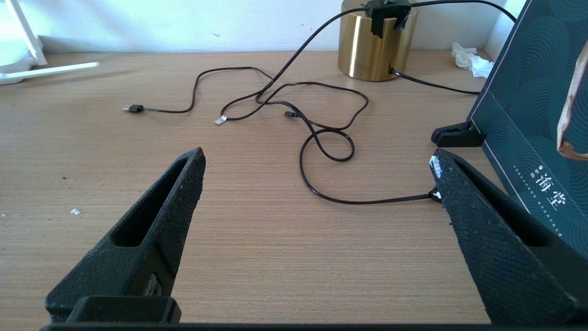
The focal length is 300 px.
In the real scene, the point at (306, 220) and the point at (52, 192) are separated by 12 inches, point to point.
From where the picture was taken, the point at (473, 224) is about 4 inches away.
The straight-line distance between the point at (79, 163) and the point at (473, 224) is 17 inches.
